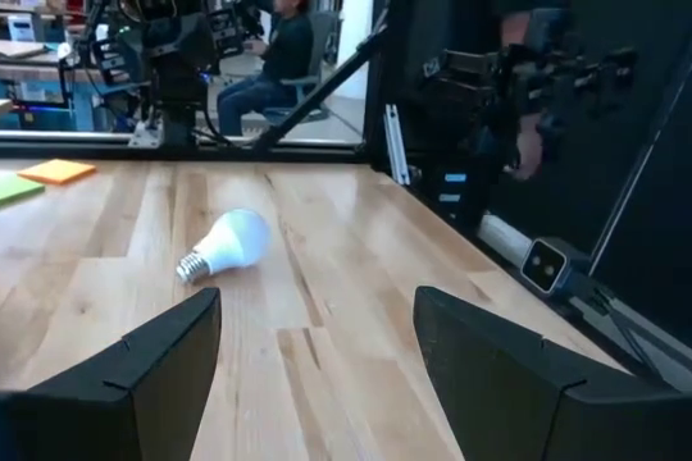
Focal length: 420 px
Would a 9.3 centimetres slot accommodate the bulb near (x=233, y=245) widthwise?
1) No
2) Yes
2)
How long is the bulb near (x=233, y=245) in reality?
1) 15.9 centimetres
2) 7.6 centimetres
2)
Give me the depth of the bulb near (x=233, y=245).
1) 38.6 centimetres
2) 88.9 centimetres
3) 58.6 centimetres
1)
